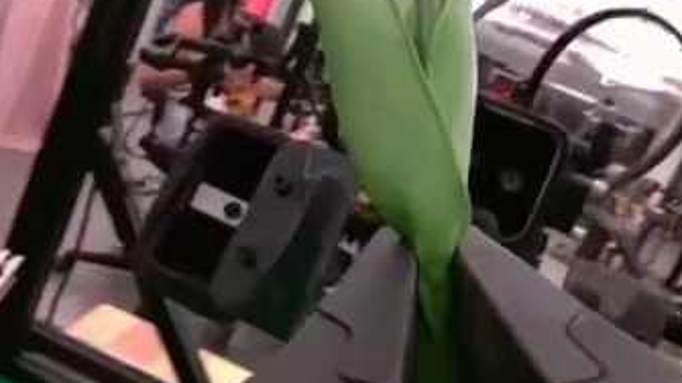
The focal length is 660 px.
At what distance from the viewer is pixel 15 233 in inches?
22.42

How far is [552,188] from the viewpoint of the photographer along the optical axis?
0.782 feet

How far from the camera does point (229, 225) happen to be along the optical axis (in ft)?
0.728

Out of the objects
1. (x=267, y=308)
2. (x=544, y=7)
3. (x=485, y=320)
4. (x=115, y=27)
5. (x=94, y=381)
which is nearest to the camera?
(x=485, y=320)

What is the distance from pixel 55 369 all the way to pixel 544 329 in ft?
2.051

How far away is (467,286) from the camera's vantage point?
8.7 cm

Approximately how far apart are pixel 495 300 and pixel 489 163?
0.573 feet

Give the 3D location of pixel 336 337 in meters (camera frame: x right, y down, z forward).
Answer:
(0.000, 0.015, 0.070)

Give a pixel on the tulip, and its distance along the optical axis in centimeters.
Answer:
(408,96), 10.0 centimeters

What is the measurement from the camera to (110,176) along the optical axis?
560 millimetres

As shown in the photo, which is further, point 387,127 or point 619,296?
point 619,296

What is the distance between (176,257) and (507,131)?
0.419 ft

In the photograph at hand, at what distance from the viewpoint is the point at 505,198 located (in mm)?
244

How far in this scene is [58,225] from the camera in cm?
56.8

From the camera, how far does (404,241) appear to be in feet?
0.325

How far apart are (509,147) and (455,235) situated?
0.155 metres

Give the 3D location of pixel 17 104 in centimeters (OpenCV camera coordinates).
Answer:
(-178.8, -48.1, 363.9)

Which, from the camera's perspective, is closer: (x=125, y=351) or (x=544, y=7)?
(x=125, y=351)
